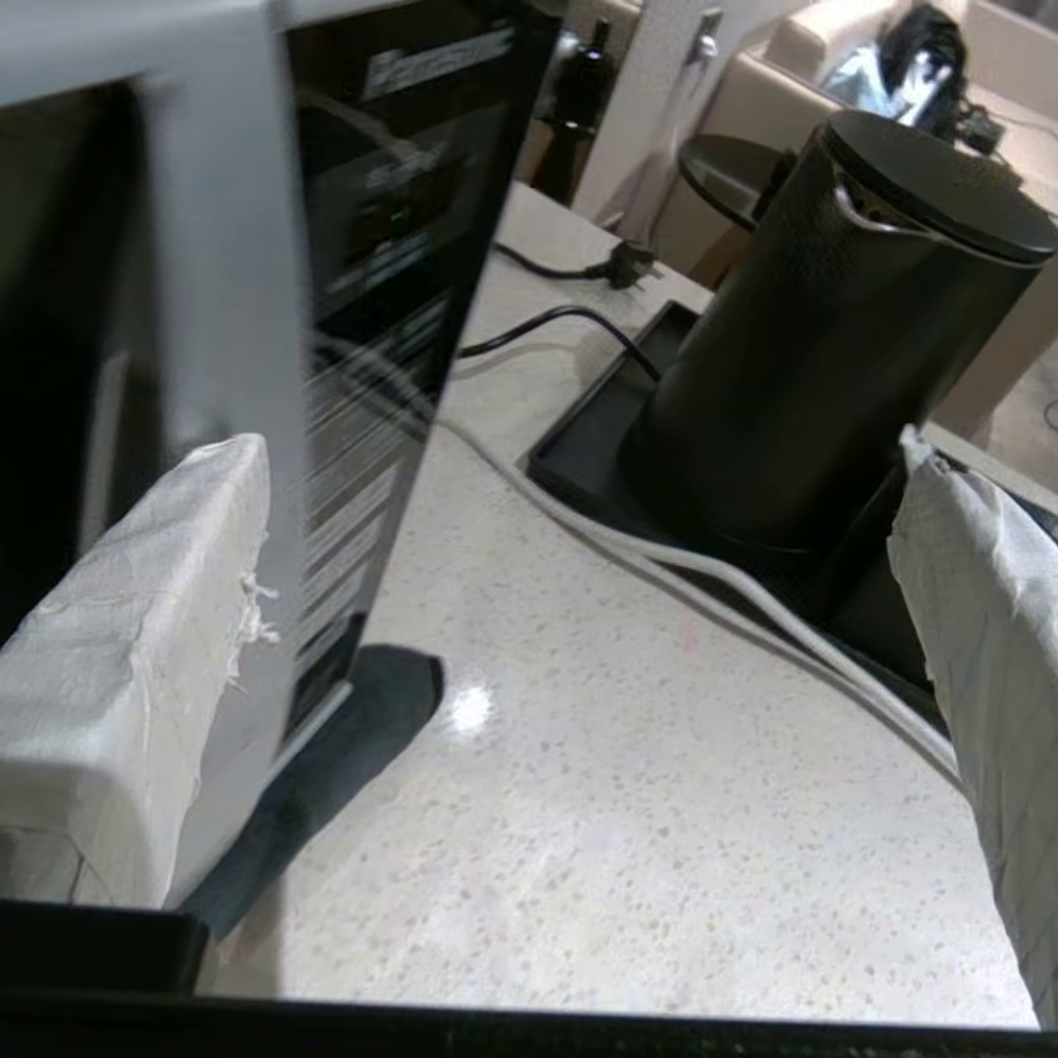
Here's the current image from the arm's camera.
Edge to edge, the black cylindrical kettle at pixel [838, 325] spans 11 cm.
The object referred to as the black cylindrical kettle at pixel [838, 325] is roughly 22 cm long.
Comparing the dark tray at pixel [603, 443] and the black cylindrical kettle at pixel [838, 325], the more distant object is the dark tray.
